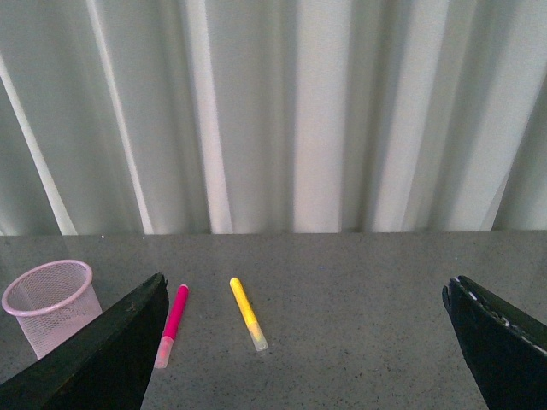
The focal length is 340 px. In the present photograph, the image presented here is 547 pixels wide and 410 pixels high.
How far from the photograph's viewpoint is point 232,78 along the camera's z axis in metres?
0.524

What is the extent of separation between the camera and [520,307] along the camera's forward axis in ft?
1.573

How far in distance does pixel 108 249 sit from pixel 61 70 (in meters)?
0.309

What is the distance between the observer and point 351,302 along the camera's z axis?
1.604 feet

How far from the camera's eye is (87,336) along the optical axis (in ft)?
0.234

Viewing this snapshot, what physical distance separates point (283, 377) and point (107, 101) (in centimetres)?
50.9

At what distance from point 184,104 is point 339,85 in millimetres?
263

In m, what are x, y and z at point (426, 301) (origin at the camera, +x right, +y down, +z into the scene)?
(0.221, 0.134, 0.489)

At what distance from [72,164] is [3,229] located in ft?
0.727

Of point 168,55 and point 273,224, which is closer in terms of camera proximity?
point 168,55

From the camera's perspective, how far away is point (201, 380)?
384 mm

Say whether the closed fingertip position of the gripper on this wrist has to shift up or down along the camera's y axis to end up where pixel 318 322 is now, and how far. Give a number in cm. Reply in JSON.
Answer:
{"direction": "down", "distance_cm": 13.0}

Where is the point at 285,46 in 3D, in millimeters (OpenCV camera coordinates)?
(18, -256, 533)

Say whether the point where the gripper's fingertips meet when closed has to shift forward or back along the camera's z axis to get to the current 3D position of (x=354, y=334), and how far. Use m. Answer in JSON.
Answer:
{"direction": "forward", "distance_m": 0.338}

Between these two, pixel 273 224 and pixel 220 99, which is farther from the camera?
pixel 273 224

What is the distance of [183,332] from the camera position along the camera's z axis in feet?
1.466

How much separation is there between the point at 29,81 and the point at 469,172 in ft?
2.453

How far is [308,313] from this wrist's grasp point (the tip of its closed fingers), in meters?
0.395

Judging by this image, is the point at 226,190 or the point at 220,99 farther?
the point at 226,190

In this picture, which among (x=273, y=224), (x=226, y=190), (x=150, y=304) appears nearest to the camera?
(x=150, y=304)

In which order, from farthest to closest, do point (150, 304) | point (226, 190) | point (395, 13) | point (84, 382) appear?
point (226, 190)
point (395, 13)
point (150, 304)
point (84, 382)

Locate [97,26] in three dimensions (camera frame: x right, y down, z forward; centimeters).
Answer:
(-24.3, -25.2, 46.5)

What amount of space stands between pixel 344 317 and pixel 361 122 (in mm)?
329

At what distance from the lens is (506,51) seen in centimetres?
51.3

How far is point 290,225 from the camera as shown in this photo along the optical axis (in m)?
0.694

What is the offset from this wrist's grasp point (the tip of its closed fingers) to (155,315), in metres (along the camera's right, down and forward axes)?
(-0.040, 0.006, -0.009)

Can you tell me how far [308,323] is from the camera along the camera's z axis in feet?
1.497
